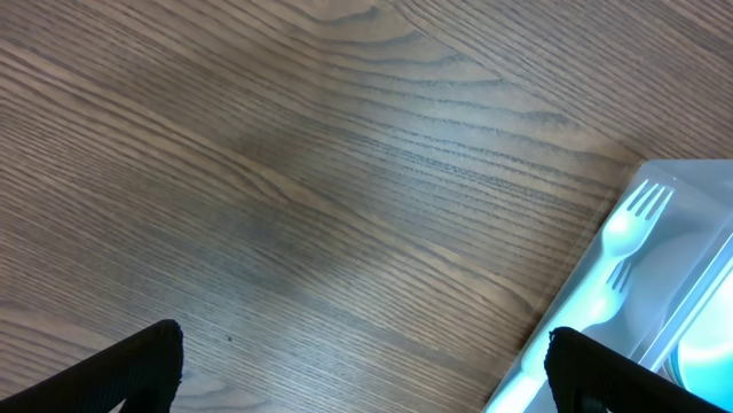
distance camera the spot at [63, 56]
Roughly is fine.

224 millimeters

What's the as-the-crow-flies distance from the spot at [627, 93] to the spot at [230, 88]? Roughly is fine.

265 millimeters

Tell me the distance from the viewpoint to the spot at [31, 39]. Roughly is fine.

221 millimeters

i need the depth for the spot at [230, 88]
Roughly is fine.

235 millimeters

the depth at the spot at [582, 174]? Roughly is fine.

262 millimeters

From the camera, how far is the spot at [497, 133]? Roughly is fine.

252 millimeters

